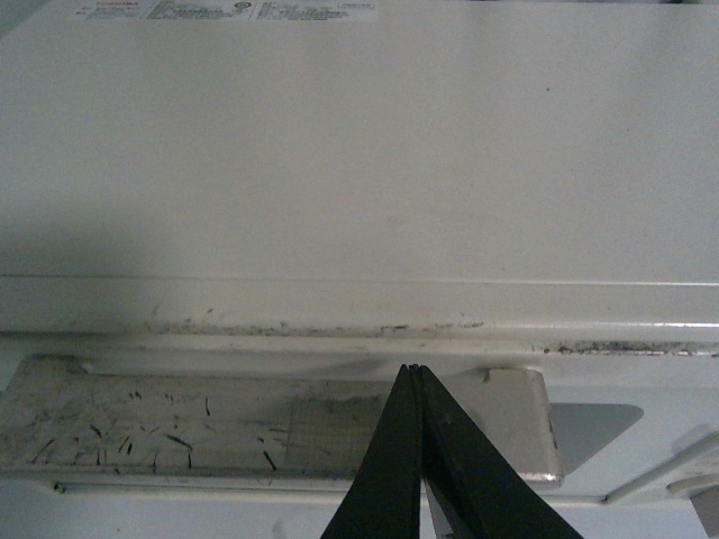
In terms of depth, which comes first from the camera: the surface at (260, 514) or the surface at (135, 318)?
surface at (135, 318)
In terms of depth, which comes first from the camera: the surface at (72, 125) or the handle at (224, 421)?
handle at (224, 421)
In terms of depth, which comes first from the camera: the surface at (352, 234) or the surface at (93, 146)?
surface at (352, 234)
